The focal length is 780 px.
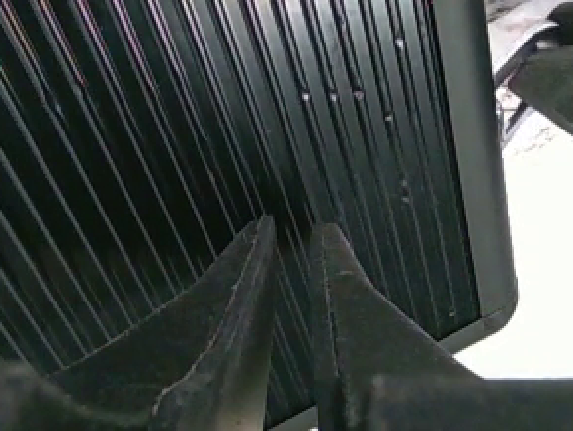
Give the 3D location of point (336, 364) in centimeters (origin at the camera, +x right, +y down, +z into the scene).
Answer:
(0.5, 1.5, 8.2)

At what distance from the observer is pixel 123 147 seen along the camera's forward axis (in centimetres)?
13.3

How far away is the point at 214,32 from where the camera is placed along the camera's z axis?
126mm

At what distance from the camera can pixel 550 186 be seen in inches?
10.68

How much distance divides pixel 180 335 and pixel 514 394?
0.203 feet

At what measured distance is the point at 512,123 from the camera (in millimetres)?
246

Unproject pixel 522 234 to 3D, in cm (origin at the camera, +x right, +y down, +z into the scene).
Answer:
(8.6, 0.7, 28.0)

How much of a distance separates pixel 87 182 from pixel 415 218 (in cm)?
6.8

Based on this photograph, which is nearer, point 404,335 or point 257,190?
point 404,335

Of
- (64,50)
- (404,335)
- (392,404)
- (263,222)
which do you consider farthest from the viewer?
(263,222)

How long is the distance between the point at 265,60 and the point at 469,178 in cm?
5.6

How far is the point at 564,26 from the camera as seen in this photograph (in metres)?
0.203

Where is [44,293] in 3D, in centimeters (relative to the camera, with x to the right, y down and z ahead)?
(-4.4, 1.4, 14.6)

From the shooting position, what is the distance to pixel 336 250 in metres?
0.125

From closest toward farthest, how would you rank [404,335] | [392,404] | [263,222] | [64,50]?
[392,404] → [404,335] → [64,50] → [263,222]

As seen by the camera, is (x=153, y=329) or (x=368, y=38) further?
(x=368, y=38)

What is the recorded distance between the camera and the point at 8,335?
0.148 meters

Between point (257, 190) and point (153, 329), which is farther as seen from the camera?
point (257, 190)

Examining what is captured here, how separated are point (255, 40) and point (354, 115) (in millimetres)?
25

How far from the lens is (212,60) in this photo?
128 millimetres

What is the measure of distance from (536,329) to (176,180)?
21.9 cm

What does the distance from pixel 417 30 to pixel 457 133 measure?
0.086ft

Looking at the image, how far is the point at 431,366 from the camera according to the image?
81 mm
